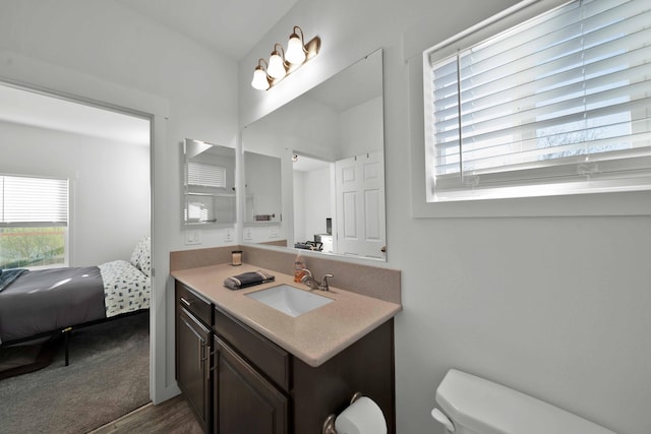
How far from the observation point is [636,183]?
0.63 meters

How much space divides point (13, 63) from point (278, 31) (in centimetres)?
142

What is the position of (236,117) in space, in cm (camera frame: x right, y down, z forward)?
(-77, -86, 205)

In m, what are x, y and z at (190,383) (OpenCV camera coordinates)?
(-0.81, 1.01, 1.44)

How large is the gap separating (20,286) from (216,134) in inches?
97.6

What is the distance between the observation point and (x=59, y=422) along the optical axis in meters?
1.49

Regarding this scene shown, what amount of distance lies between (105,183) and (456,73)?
4.97m

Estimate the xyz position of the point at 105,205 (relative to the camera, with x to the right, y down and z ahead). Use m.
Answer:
(-3.53, -0.18, 3.82)

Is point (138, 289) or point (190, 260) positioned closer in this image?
point (190, 260)

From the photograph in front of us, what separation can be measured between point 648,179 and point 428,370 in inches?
35.3

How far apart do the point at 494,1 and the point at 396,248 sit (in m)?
0.93

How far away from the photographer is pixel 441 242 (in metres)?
0.92

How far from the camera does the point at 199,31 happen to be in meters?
1.72

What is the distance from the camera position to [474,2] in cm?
83

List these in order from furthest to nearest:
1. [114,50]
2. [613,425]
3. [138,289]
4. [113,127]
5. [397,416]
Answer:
[113,127] > [138,289] > [114,50] > [397,416] > [613,425]

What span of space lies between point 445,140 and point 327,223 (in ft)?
2.34

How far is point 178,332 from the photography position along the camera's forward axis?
1.64 m

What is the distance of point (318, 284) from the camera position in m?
1.30

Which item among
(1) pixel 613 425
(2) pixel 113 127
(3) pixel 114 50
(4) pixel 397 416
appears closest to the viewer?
(1) pixel 613 425

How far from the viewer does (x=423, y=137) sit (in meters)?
0.96

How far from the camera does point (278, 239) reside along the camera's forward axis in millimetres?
1723

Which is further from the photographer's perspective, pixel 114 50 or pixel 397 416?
pixel 114 50
